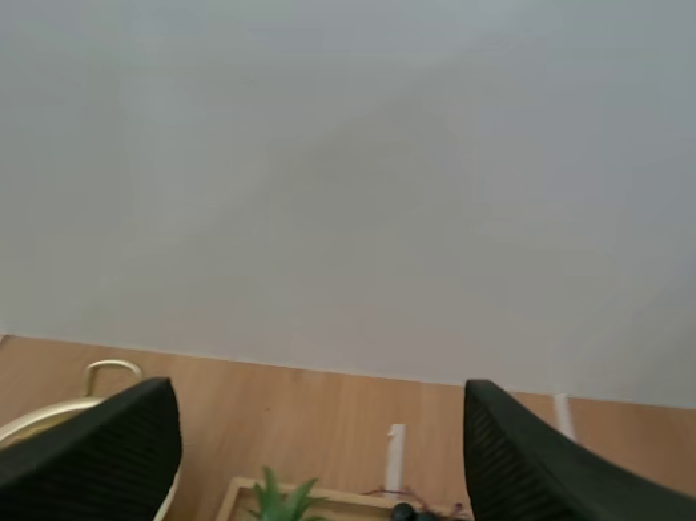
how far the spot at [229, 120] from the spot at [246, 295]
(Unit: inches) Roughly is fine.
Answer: It comes to 7 inches.
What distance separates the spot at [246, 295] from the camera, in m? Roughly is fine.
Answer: The camera is 0.51 meters from the spot at [246, 295].
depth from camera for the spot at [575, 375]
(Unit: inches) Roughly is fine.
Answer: Depth: 20 inches.
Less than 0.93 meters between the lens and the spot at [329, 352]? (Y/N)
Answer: Y
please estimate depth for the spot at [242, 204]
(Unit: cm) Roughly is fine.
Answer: Around 45 centimeters.
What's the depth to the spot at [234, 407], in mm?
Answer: Roughly 507 millimeters from the viewpoint.
